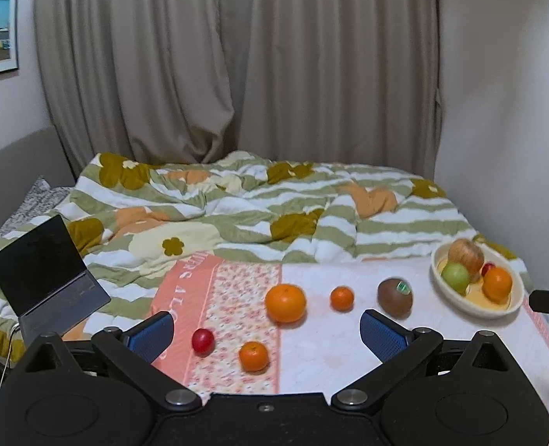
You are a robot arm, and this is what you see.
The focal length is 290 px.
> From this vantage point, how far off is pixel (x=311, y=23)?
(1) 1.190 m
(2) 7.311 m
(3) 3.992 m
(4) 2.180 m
(1) 1.190 m
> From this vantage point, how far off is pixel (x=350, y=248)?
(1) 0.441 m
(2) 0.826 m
(2) 0.826 m
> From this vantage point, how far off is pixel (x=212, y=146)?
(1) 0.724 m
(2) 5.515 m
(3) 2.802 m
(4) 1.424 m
(4) 1.424 m
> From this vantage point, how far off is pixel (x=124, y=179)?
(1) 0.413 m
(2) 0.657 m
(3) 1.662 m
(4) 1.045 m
(4) 1.045 m
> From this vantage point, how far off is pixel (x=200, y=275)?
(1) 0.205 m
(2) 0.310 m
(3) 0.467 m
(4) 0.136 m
(3) 0.467 m
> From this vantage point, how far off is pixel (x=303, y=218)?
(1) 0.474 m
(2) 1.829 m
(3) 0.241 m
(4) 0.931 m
(4) 0.931 m
